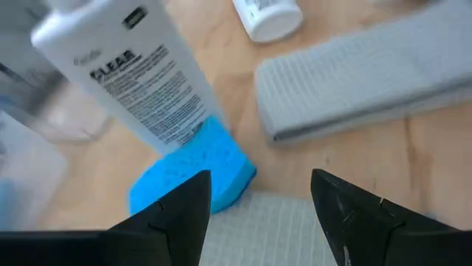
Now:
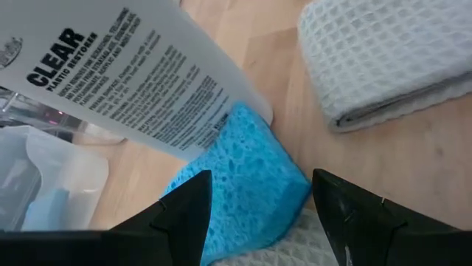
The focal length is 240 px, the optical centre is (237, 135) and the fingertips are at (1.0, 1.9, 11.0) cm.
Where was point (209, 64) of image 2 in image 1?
[198, 87]
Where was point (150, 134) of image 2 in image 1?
[148, 127]
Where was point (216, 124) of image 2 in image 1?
[193, 128]
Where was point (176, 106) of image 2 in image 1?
[172, 110]
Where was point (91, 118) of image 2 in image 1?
[114, 107]
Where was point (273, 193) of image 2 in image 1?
[229, 174]
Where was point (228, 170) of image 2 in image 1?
[198, 161]
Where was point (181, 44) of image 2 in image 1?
[186, 71]
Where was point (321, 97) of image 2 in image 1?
[265, 120]
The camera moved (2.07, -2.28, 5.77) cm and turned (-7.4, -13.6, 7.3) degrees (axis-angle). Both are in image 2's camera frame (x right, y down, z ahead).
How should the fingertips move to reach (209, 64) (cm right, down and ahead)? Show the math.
In image 1: (198, 87)
Lens distortion: small
With the camera's turn undone = (198, 87) rotated by (7.4, 13.6, -7.3) degrees = (247, 56)
Shift in x = 247 − 209 = 38 px
Pixels from centre = 247 − 237 = 10 px
Depth = (focal length × move right − pixels from centre × move ahead) / shift = (240 × 2.07 − 10 × 5.77) / 38 = (496.8 − 57.7) / 38 = 439.1 / 38 = 11.6 cm
Right of the camera = (x − centre x) × depth / focal length = (209 − 237) × 11.6 / 240 = -1.4 cm
Down from the camera = (y − centre y) × depth / focal length = (64 − 135) × 11.6 / 240 = -3.4 cm
From the fingertips = (right, down, depth) − fingertips = (-1.4, -3.4, 11.6) − (1.0, 1.9, 11.0) = (-2.4, -5.3, 0.6) cm
Is that point where the fingertips would close? no
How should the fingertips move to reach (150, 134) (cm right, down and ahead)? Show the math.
In image 1: (148, 127)
Lens distortion: small
With the camera's turn undone = (148, 127) rotated by (7.4, 13.6, -7.3) degrees = (206, 104)
Shift in x = 206 − 150 = 56 px
Pixels from centre = 206 − 237 = -31 px
Depth = (focal length × move right − pixels from centre × move ahead) / shift = (240 × 2.07 − (-31) × 5.77) / 56 = (496.8 − (-178.87)) / 56 = 675.67 / 56 = 12.1 cm
Right of the camera = (x − centre x) × depth / focal length = (150 − 237) × 12.1 / 240 = -4.4 cm
Down from the camera = (y − centre y) × depth / focal length = (134 − 135) × 12.1 / 240 = -0.1 cm
From the fingertips = (right, down, depth) − fingertips = (-4.4, -0.1, 12.1) − (1.0, 1.9, 11.0) = (-5.4, -2.0, 1.1) cm
Is that point where the fingertips would close? no
